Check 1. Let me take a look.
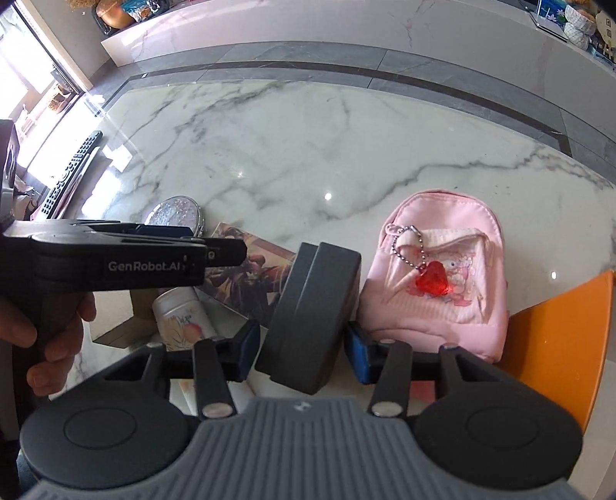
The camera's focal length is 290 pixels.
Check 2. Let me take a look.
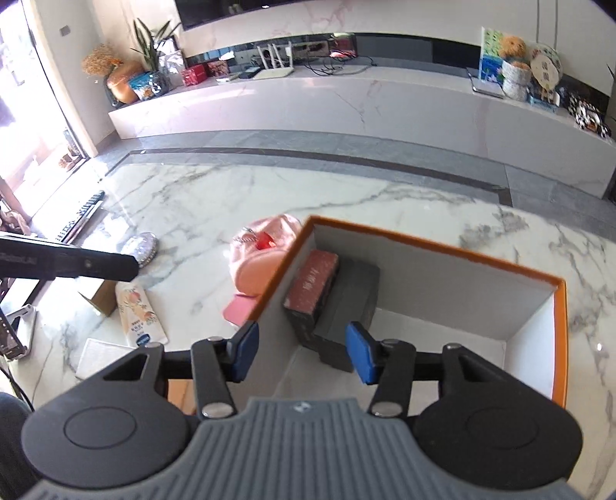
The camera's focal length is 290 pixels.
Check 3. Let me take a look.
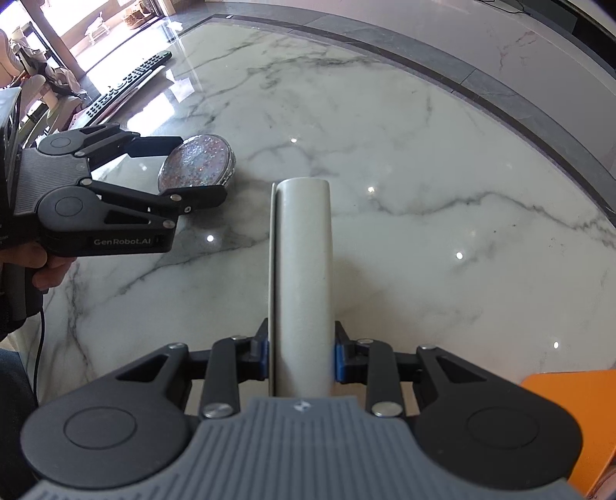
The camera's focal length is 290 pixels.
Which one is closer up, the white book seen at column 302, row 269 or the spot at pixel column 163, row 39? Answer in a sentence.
It looks like the white book seen at column 302, row 269 is nearer.

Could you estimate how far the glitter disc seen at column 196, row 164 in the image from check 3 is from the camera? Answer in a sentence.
I'd estimate 21.4 centimeters.

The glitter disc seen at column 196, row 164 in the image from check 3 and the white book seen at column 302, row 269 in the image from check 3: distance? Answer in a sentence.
The distance is about 15.5 centimeters.

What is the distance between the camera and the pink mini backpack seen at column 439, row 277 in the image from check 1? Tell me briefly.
Close to 14.8 centimeters.

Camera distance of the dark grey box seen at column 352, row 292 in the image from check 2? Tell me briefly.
22.3 centimeters, roughly.

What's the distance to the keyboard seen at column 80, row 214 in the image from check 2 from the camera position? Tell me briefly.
Close to 52.1 centimeters.

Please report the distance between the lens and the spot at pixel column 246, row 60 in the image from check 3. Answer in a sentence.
The camera is 31.7 centimeters from the spot at pixel column 246, row 60 in the image from check 3.

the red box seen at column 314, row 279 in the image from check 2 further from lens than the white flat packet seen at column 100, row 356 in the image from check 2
no

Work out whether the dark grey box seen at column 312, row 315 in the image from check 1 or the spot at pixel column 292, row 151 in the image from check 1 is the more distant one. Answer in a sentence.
It would be the spot at pixel column 292, row 151 in the image from check 1.

